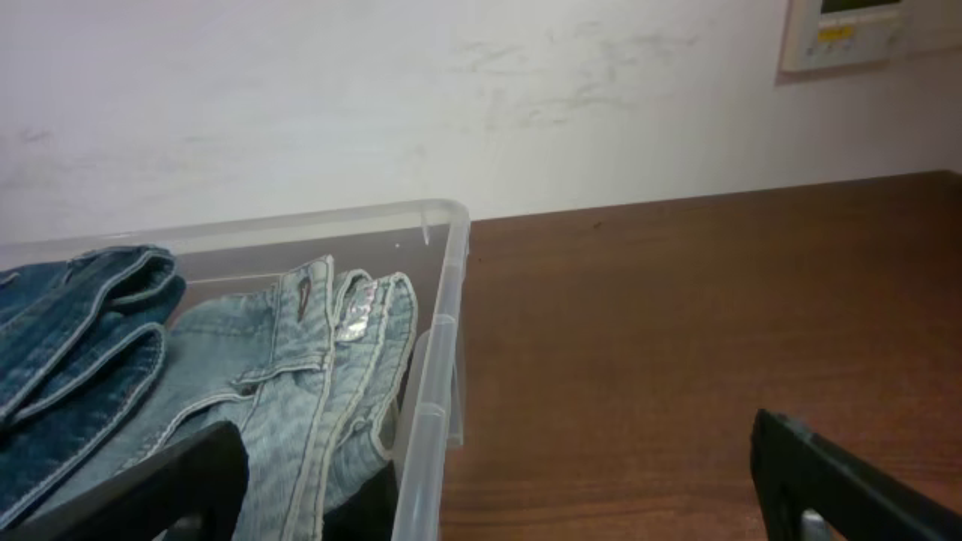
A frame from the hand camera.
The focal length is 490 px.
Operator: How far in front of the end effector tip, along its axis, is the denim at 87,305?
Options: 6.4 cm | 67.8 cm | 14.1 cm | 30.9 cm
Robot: 14.1 cm
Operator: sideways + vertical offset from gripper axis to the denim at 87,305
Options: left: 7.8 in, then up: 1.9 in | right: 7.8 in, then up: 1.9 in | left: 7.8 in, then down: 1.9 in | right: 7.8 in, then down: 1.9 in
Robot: left: 7.8 in, then down: 1.9 in
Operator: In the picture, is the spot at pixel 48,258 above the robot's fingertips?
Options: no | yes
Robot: yes
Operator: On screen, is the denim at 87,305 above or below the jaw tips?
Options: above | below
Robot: above
